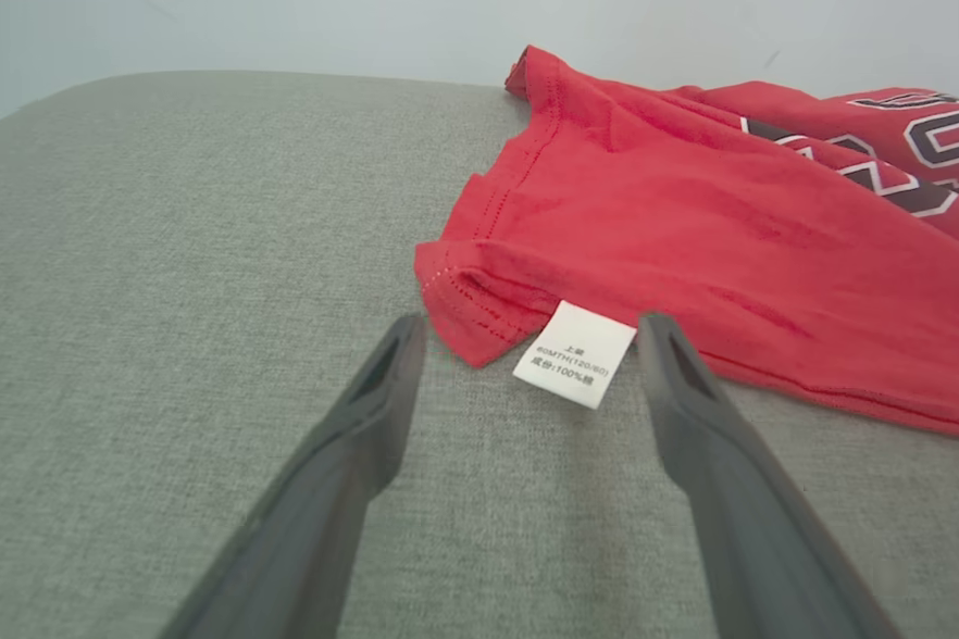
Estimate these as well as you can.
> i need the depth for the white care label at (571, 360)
6 inches
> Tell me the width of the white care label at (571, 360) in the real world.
1 inch
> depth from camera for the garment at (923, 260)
8 inches
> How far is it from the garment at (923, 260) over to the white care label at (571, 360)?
6 inches
